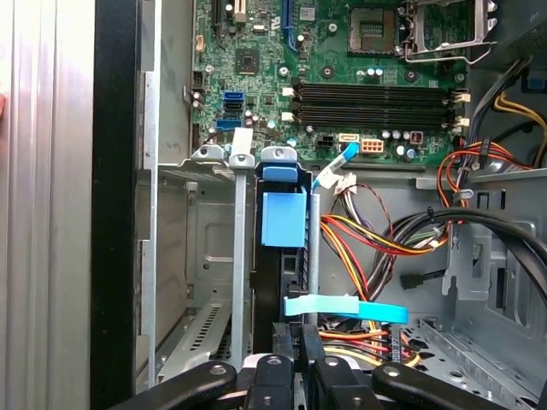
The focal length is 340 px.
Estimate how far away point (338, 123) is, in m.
0.296
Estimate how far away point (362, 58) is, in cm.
30.0
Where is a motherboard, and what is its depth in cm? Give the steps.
Position in the image: (312, 73)
Edge pixels: (193, 76), (464, 85)
Span in pixels = √((464 - 193)² + (85 - 76)²) = 271 px
True span ≈ 24.1 cm
Depth = focal length · true span / span in pixels = 340 · 24.1 / 271 = 30.2 cm
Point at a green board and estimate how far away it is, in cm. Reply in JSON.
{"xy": [447, 23], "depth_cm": 29.8}
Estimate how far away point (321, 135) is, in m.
0.297
